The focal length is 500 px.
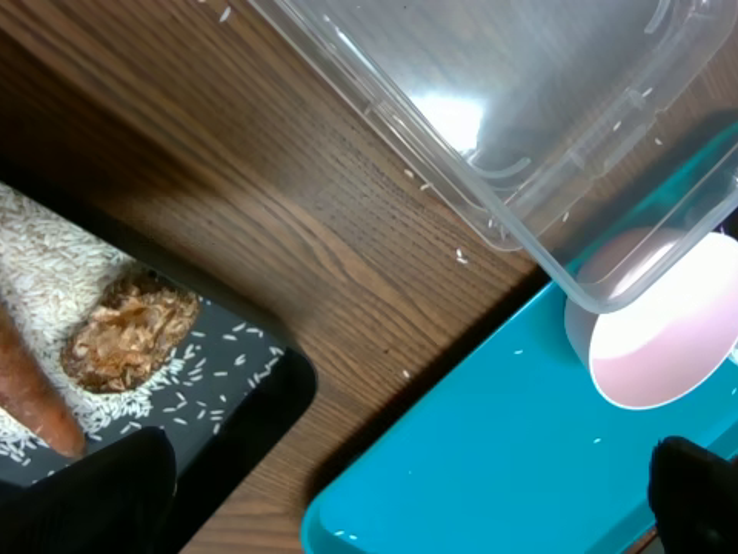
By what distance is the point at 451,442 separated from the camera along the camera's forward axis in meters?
0.340

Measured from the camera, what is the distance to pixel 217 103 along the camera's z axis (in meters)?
0.223

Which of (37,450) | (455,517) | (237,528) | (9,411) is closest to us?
(9,411)

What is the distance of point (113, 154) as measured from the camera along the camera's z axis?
0.222 meters

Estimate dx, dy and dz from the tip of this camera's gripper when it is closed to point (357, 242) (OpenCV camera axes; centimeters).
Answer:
(-1.3, -5.2, 17.0)

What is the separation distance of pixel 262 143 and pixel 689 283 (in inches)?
10.42

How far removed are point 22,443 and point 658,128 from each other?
0.385m

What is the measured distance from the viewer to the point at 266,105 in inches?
8.96

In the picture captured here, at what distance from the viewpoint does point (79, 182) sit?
0.732 ft

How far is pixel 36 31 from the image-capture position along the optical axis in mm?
198

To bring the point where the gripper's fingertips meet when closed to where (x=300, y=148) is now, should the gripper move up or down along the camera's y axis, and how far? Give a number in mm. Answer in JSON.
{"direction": "up", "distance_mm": 94}

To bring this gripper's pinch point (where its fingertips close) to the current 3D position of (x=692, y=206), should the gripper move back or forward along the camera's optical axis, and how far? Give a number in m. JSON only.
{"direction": "forward", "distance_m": 0.093}

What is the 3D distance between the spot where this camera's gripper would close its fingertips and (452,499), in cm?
30.4

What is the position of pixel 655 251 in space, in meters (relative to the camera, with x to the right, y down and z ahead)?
(0.114, -0.010, 0.188)

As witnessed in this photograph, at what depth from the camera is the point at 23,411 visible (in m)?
0.234

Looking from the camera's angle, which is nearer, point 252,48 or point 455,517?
point 252,48

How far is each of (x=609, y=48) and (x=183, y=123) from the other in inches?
8.51

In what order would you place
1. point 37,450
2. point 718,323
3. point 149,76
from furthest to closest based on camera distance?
point 718,323
point 37,450
point 149,76

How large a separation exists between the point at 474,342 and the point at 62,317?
0.718ft

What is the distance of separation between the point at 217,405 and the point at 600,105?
0.268m

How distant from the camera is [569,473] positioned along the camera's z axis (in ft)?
1.277

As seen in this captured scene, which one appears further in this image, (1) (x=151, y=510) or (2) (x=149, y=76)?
(2) (x=149, y=76)

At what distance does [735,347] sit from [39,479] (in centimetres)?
42.7

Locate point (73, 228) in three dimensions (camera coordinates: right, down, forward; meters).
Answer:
(-0.125, -0.021, 0.223)

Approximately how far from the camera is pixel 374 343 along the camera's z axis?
0.294 m

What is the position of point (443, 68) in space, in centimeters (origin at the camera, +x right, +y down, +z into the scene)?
(3.6, -10.0, 23.8)

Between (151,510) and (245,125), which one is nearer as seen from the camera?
(151,510)
